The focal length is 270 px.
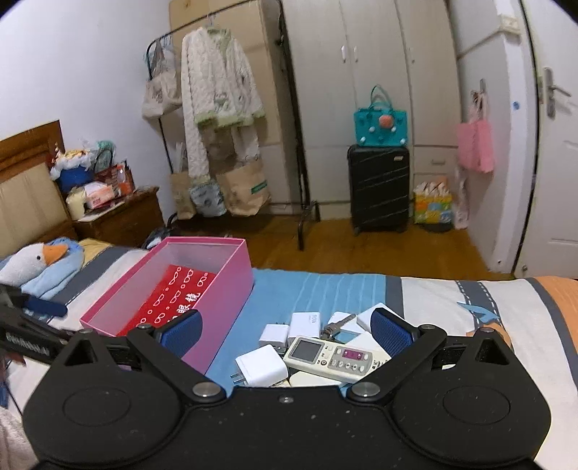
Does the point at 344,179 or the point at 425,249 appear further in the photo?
the point at 344,179

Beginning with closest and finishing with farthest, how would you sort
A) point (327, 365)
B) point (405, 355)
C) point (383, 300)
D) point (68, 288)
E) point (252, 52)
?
1. point (405, 355)
2. point (327, 365)
3. point (383, 300)
4. point (68, 288)
5. point (252, 52)

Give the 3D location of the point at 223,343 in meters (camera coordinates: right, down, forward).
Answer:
(-0.103, 0.153, 0.428)

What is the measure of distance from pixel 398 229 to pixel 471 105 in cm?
91.3

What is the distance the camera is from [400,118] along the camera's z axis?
1.251 m

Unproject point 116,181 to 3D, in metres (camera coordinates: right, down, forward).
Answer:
(-0.859, -0.360, 1.143)

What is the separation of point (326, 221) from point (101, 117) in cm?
162.9

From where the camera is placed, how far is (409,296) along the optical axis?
0.452 meters

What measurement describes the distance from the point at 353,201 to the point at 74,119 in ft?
5.583

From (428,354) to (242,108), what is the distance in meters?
1.652

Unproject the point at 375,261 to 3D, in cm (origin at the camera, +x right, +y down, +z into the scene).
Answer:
(47.4, 4.8, 135.4)

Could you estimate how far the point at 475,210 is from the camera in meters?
1.314

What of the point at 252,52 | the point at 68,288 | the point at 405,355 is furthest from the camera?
the point at 252,52

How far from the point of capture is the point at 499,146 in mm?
909

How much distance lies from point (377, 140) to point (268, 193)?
30.72 inches

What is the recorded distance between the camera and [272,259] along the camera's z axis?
1503 millimetres

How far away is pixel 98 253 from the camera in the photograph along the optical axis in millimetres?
832

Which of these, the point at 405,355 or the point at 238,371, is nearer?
the point at 405,355

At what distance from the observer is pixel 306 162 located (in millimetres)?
1675

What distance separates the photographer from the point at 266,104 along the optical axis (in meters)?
1.603

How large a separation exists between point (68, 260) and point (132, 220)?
1.569 ft

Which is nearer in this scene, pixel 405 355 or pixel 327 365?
pixel 405 355

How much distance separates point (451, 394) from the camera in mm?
48
